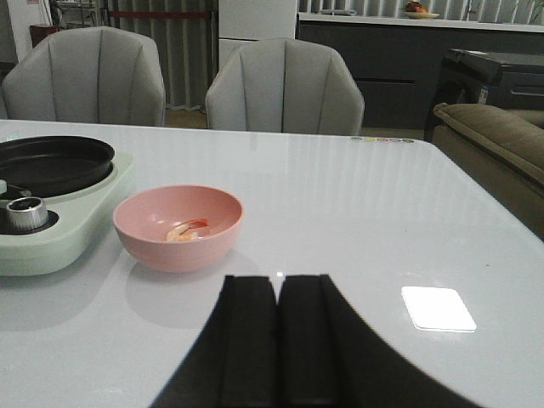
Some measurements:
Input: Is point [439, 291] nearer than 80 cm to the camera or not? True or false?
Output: true
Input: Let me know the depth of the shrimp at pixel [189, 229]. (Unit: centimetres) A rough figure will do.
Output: 48
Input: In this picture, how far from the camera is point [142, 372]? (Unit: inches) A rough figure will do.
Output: 13
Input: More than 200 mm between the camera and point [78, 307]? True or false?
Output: true
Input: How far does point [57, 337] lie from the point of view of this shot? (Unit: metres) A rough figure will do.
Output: 0.35
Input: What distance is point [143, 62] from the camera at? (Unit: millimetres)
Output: 1268
